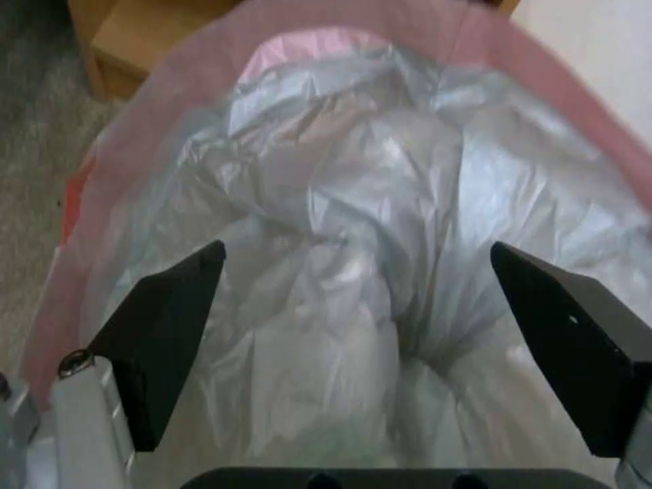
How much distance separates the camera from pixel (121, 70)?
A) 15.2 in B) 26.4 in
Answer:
A
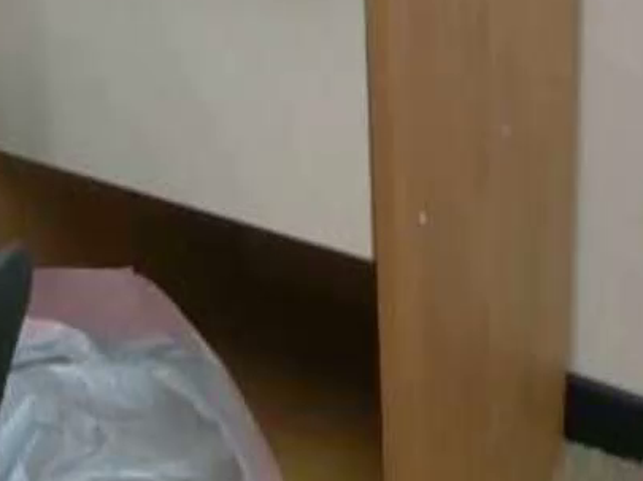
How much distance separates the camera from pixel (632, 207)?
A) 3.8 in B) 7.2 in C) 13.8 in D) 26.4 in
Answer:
D
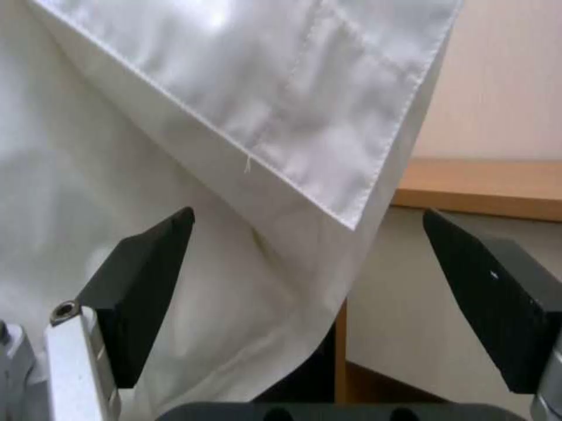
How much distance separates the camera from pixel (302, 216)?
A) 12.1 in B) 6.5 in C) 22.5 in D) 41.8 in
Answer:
B
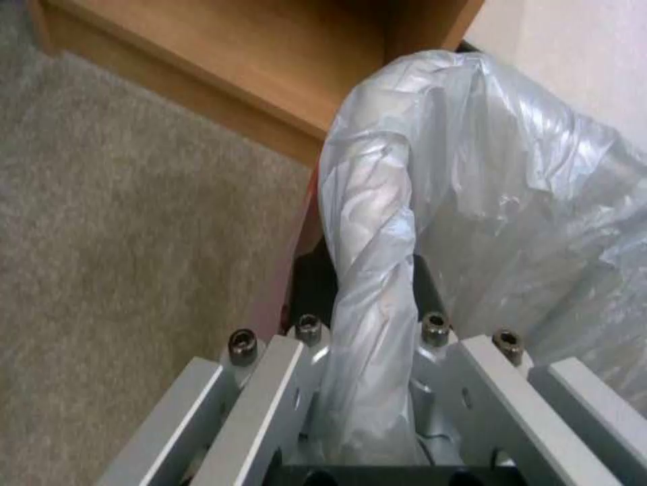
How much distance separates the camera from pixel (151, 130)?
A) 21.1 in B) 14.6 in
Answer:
B
